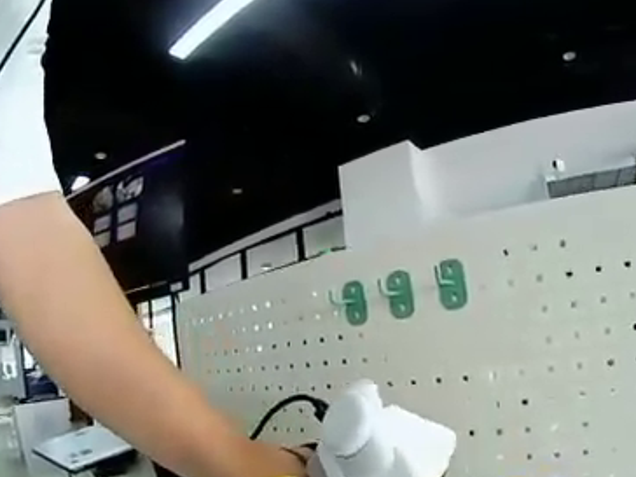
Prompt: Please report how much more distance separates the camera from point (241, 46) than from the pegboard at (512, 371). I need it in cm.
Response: Around 190 cm, I think.

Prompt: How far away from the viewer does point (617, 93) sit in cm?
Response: Roughly 206 cm.

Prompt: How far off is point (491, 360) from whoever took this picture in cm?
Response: Roughly 28 cm from the viewpoint.

